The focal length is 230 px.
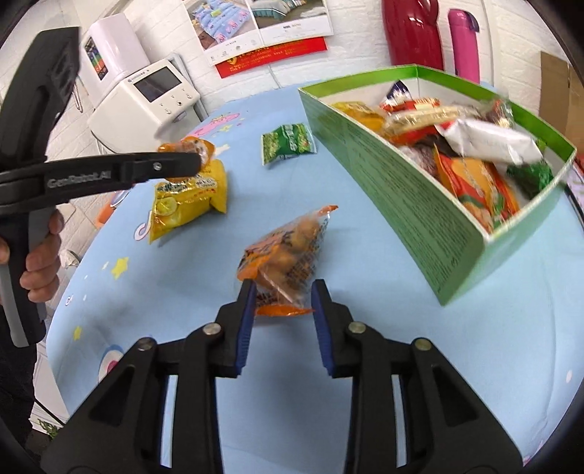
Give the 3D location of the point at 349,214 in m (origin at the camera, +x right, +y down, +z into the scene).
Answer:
(0.056, -0.012, 0.182)

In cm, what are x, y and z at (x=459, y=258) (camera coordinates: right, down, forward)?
(8.2, 1.4, 7.9)

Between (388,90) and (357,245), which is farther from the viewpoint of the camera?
(388,90)

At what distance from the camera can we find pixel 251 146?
336mm

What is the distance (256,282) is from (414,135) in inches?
6.38

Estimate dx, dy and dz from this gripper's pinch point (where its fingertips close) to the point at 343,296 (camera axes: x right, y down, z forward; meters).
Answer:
(0.039, 0.007, 0.009)

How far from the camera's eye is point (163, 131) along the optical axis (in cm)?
59.9

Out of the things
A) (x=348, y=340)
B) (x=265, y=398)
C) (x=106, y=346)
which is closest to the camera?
(x=348, y=340)

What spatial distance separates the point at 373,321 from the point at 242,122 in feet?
1.50

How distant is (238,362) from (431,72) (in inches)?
15.50

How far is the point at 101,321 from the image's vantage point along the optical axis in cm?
19.5

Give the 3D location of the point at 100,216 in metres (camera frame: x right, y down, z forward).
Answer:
(-0.670, -0.046, 0.632)

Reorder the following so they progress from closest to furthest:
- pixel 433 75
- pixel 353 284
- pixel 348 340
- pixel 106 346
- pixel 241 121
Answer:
1. pixel 348 340
2. pixel 353 284
3. pixel 106 346
4. pixel 433 75
5. pixel 241 121

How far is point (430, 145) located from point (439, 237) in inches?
4.00

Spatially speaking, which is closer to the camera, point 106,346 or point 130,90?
point 106,346

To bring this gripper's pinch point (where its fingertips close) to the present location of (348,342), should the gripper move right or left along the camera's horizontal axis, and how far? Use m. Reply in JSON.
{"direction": "right", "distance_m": 0.023}

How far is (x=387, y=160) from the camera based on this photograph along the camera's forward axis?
12.2cm

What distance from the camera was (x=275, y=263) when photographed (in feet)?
0.38

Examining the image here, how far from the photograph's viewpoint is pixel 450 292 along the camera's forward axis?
9.4 centimetres

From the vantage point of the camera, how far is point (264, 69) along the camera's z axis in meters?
0.55

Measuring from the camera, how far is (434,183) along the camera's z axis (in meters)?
0.08

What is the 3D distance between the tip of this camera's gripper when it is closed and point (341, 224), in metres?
0.08

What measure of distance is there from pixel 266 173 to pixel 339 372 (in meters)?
0.24

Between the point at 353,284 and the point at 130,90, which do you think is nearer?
the point at 353,284

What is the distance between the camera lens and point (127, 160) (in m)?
0.09

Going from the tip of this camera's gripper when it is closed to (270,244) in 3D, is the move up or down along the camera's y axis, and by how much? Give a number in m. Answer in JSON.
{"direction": "up", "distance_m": 0.028}

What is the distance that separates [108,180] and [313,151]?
0.23m
